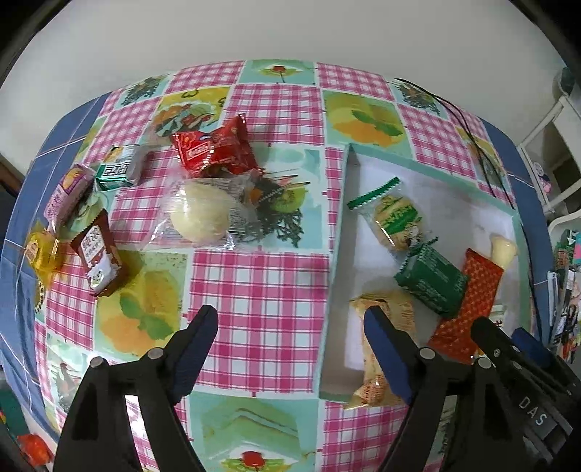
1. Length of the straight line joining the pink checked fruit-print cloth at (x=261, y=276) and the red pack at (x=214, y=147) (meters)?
I'd say 0.122 m.
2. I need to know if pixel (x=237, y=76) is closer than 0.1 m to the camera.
no
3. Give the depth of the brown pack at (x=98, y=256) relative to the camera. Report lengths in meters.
It's about 0.160 m away.
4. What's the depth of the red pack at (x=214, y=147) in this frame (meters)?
Around 0.174 m.
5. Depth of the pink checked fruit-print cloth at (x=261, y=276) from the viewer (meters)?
0.190 m, roughly.
